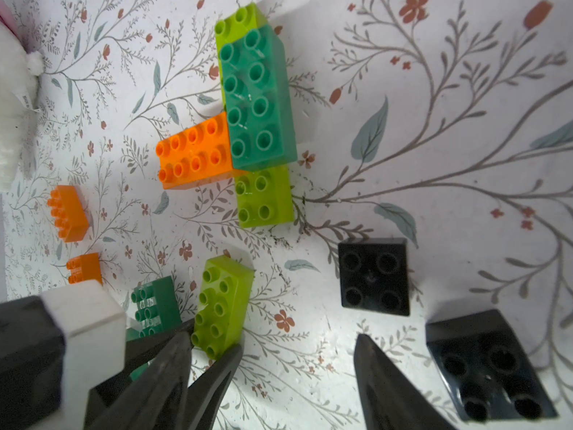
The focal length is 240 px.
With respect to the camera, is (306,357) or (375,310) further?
(306,357)

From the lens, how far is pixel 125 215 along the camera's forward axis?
0.257 m

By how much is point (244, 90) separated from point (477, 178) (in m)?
0.121

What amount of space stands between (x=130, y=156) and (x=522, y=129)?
0.987 feet

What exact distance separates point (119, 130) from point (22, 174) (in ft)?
1.083

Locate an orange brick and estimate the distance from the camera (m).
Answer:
(194, 155), 0.149 m

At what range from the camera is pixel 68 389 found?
79 millimetres

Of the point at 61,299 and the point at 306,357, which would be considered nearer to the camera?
the point at 61,299

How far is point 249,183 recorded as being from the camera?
15.3 centimetres

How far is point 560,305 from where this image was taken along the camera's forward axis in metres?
0.109

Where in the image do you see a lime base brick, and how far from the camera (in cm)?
(264, 197), 14.8 cm

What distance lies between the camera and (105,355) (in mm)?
87

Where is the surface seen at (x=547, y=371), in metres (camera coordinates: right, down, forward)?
(0.112, 0.063, 0.112)

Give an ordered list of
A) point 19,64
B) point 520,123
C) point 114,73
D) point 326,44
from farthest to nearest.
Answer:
1. point 19,64
2. point 114,73
3. point 326,44
4. point 520,123

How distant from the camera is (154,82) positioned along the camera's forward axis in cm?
22.3

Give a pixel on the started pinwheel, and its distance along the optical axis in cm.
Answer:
[251, 147], 12.8 cm

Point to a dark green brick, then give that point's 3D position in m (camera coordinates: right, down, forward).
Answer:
(255, 98), at (-0.017, -0.057, 0.126)

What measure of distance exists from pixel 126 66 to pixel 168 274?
20.6 cm

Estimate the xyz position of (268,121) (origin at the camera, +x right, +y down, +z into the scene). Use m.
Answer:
(-0.009, -0.045, 0.123)

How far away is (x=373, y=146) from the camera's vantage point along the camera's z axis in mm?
138

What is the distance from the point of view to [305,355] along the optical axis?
0.165m
